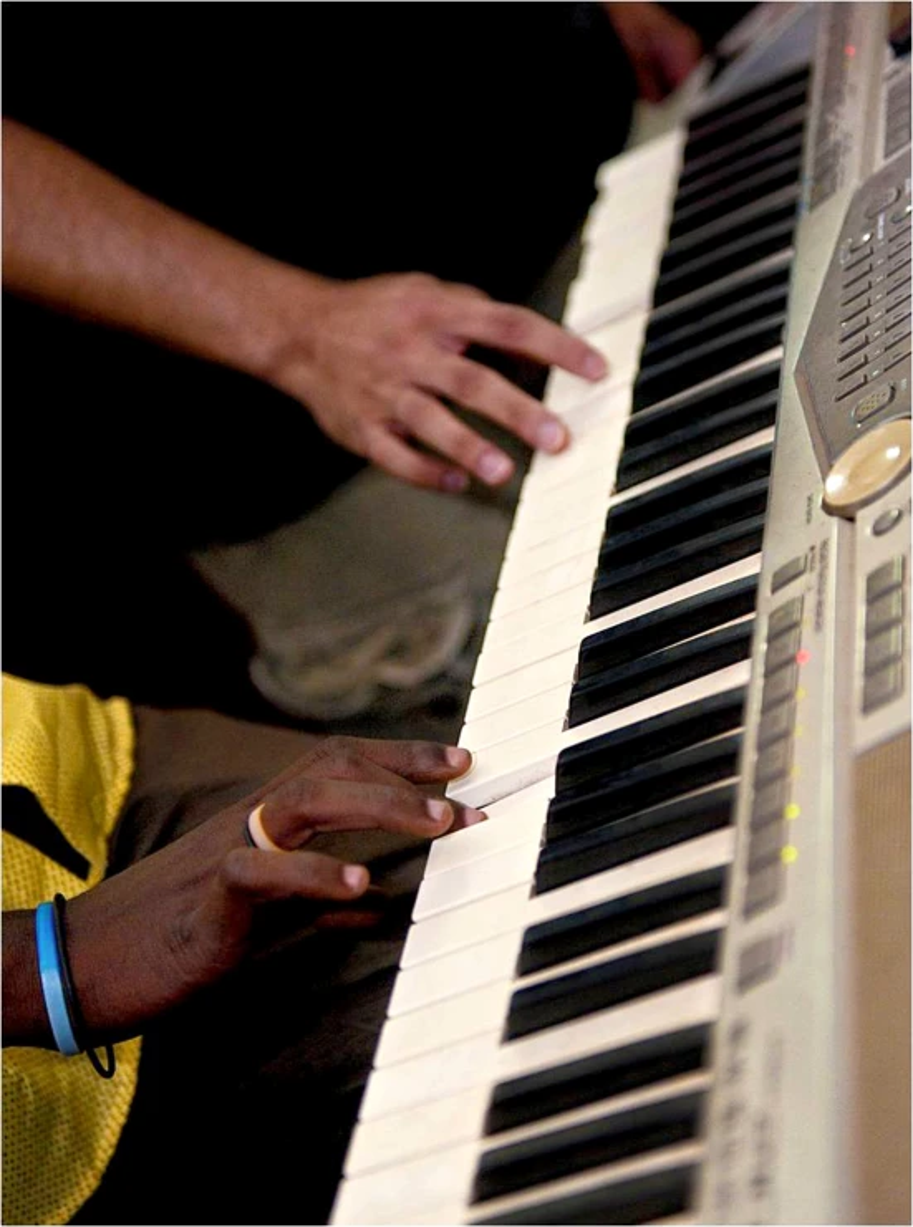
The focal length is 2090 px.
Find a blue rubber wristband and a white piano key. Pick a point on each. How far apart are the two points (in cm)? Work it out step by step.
Blue rubber wristband: pixel (53, 981), depth ≈ 83.7 cm
White piano key: pixel (560, 899), depth ≈ 74.7 cm
Gap across the image ≈ 20.3 cm
Depth gap = 83.7 - 74.7 = 9.0 cm
Straight-line distance = √(gap across the image² + depth gap²) = √(20.3² + 9.0²) = 22.2 cm
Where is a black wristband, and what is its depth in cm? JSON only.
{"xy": [75, 999], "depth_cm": 83.8}
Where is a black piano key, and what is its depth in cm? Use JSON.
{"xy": [587, 1146], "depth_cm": 67.8}
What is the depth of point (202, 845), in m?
0.828
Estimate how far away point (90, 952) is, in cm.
83.5
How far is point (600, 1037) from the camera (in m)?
0.701
